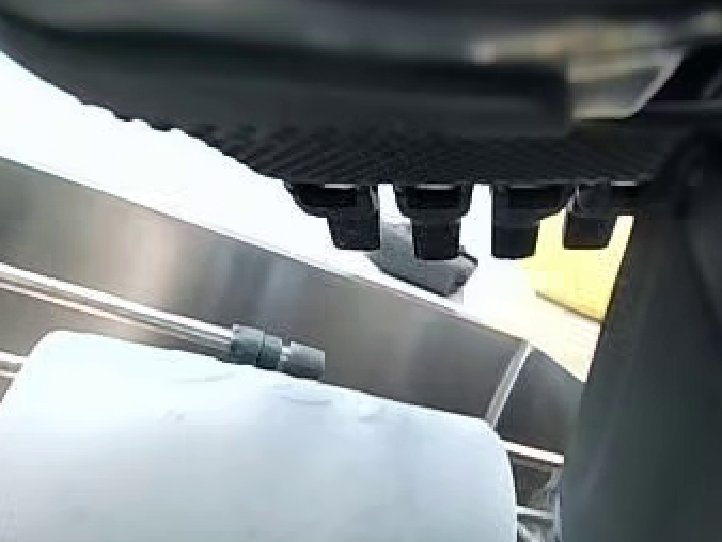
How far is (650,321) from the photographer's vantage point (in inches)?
2.26

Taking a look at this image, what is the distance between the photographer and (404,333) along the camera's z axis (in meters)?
0.436

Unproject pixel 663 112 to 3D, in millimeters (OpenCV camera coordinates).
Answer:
(28, -15, 57)

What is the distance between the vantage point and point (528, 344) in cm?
45.2

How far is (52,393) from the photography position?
15.4 centimetres

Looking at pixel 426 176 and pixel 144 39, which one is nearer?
pixel 144 39

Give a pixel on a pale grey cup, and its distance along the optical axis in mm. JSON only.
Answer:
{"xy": [238, 525], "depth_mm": 143}

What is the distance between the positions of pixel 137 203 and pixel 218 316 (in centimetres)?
7.8

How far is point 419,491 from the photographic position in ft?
0.517

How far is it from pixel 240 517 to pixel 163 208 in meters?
0.282

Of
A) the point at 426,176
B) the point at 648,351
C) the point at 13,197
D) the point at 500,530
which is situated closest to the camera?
the point at 648,351

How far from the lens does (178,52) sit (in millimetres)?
60

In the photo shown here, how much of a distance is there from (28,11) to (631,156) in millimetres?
56

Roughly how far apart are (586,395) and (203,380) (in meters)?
0.119

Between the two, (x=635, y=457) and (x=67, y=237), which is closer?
(x=635, y=457)

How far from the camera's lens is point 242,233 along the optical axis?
41.2cm

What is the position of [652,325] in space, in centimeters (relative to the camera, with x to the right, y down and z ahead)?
(2.8, 0.5, 5.7)

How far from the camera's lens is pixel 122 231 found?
1.296ft
